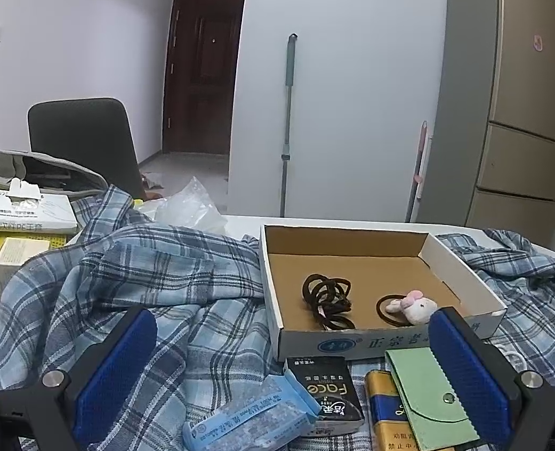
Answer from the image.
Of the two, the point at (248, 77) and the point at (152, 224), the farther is the point at (248, 77).
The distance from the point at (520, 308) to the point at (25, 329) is 1.7 ft.
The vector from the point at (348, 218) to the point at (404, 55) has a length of 2.7 ft.
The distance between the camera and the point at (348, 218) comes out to 5.2 ft.
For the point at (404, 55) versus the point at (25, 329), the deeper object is the point at (404, 55).
